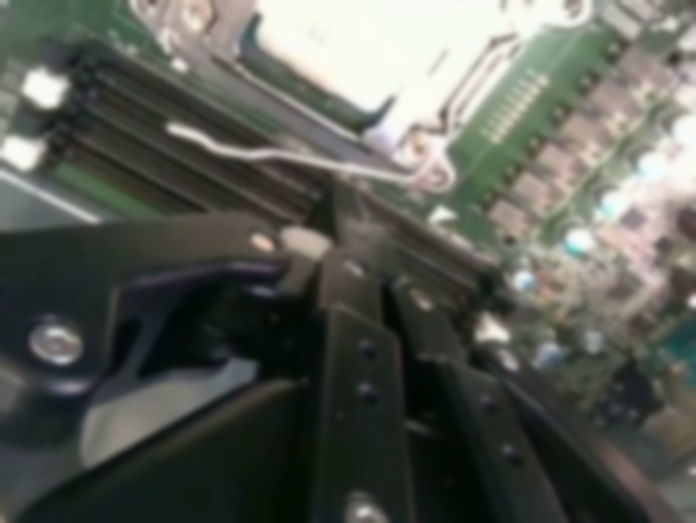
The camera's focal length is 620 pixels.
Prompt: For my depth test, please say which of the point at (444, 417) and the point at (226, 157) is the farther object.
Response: The point at (226, 157).

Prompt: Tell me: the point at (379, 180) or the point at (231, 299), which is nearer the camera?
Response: The point at (231, 299).

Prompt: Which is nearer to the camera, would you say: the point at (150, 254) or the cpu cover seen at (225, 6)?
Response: The point at (150, 254).

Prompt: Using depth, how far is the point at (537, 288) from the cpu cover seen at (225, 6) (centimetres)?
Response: 12.8 centimetres.

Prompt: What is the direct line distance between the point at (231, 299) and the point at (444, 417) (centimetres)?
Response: 4.0 centimetres.

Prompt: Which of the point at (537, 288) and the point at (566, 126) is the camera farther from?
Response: The point at (537, 288).

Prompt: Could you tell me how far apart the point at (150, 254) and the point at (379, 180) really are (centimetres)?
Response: 10.4 centimetres.

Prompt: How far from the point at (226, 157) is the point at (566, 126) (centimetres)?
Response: 9.5 centimetres.

